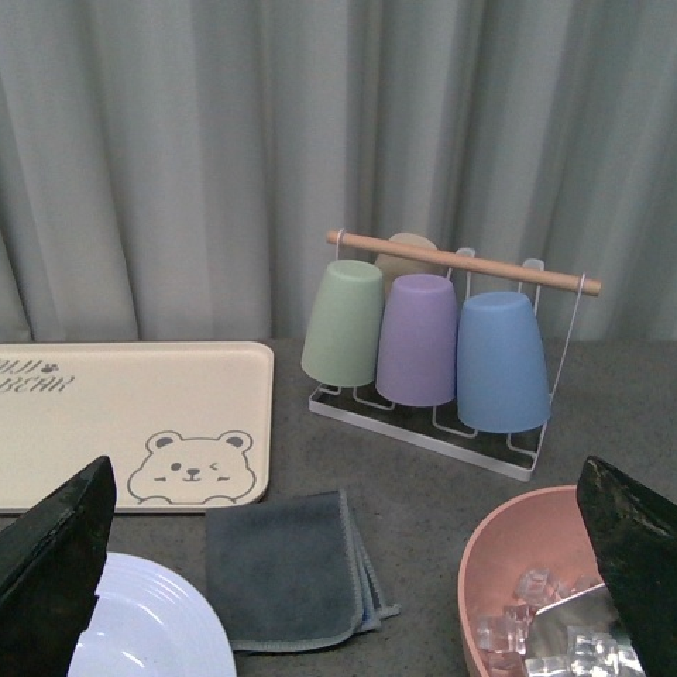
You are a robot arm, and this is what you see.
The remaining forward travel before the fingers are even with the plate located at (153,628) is 14.9 cm.
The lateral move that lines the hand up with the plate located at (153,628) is 9.9 cm to the left.
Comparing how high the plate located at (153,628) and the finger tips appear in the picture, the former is lower.
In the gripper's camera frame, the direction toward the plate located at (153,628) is down.
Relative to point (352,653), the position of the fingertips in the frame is higher.
